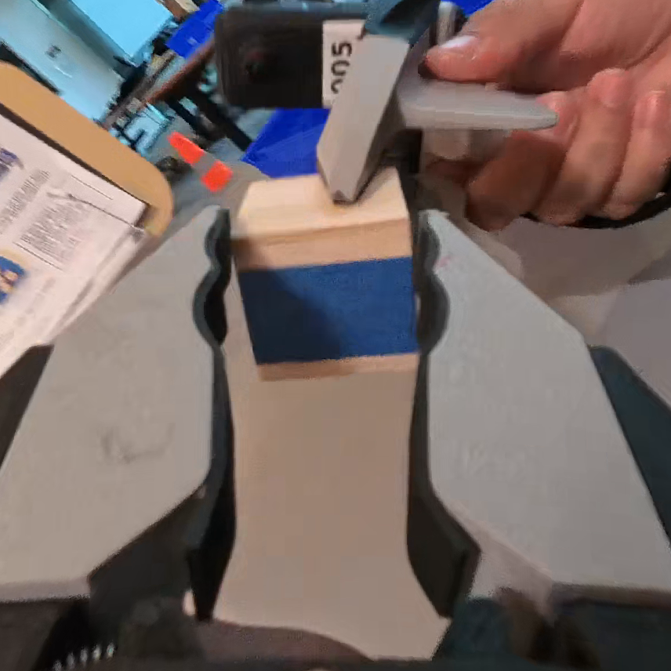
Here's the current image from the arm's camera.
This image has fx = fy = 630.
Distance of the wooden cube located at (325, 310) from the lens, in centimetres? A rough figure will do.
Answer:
14
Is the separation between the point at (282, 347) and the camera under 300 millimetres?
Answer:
Yes
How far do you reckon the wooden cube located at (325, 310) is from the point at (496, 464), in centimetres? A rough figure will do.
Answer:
7
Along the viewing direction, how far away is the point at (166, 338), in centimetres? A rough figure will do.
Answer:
9
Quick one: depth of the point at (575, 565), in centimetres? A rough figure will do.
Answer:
7
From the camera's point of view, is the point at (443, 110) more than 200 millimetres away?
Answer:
No
